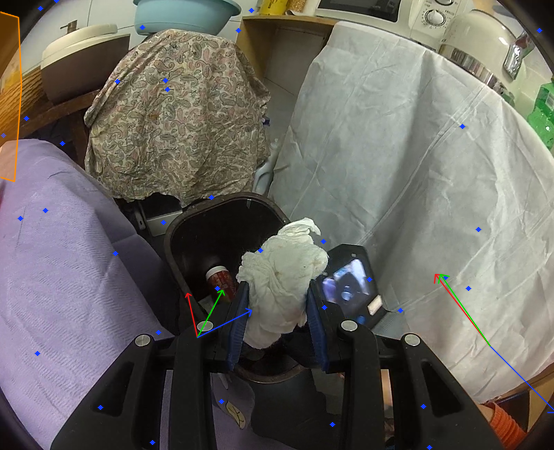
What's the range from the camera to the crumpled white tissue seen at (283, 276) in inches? That's 4.6 in.
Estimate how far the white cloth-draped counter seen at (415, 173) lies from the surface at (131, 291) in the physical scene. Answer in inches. Around 14.2 in, point to point.
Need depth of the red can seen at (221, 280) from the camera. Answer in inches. Maybe 19.0 in.
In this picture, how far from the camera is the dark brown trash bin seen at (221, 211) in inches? The depth is 14.8 in.
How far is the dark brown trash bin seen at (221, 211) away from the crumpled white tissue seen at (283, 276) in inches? It's about 11.2 in.
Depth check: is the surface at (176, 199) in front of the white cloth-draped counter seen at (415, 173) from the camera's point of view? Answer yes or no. No
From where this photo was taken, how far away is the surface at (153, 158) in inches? It's about 20.4 in away.
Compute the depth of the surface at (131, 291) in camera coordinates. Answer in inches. Maybe 4.5 in.
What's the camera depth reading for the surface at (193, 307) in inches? That's 9.8 in.
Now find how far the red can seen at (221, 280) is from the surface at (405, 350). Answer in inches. approx 18.4 in
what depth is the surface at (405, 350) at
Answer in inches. Approximately 2.3 in.
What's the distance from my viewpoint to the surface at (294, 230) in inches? Roughly 5.7 in from the viewpoint.
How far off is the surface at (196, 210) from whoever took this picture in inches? About 13.3 in from the camera.
